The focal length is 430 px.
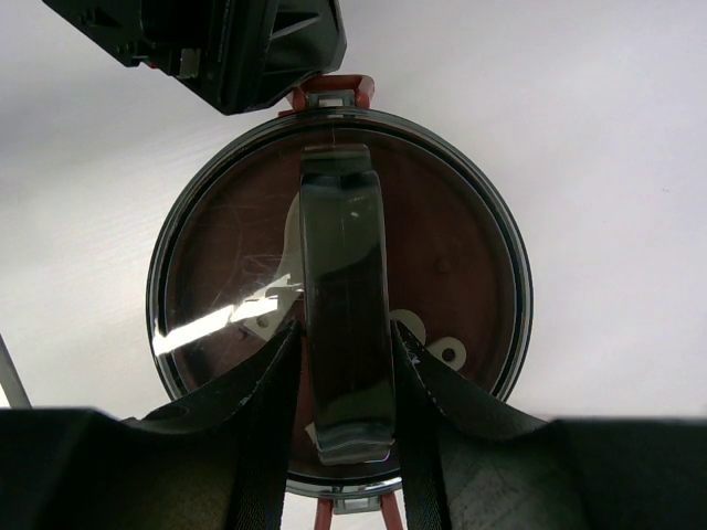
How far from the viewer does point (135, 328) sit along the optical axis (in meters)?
0.33

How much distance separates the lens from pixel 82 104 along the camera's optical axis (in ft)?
1.05

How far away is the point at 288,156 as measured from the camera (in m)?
0.15

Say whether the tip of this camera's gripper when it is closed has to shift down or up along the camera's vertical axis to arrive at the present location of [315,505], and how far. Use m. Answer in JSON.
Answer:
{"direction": "down", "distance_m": 0.166}

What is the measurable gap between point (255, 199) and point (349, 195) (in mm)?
51

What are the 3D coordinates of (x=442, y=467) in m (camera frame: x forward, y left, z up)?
(0.062, -0.013, -0.028)

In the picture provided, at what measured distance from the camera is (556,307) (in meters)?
0.35

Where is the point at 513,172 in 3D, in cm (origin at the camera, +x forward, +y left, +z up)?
(34.4, -12.7, 7.7)

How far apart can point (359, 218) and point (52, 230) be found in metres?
0.30

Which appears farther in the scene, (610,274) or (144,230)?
(610,274)

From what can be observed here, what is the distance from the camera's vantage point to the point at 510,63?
1.121 ft

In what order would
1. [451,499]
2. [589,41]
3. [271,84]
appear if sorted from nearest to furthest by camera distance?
[451,499] → [271,84] → [589,41]

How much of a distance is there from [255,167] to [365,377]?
0.277ft

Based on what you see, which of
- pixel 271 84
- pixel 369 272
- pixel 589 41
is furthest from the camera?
pixel 589 41

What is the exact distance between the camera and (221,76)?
12.6 centimetres

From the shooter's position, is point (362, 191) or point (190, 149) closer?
point (362, 191)

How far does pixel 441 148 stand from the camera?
0.16 m

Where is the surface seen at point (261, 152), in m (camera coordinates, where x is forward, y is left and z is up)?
(0.154, 0.033, 0.041)

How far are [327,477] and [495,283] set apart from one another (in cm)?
9.6

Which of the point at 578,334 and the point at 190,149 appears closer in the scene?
the point at 190,149

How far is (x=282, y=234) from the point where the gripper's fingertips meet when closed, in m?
0.04

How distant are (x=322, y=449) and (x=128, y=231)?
0.880 ft

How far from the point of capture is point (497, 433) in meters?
0.06

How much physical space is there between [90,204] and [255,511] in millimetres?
320

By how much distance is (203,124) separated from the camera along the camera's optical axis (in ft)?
1.07

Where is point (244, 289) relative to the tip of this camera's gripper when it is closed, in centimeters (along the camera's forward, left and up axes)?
(1.4, 3.7, 1.2)

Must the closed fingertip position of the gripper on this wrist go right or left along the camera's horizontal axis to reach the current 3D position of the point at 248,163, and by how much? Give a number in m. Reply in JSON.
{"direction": "left", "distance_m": 0.034}
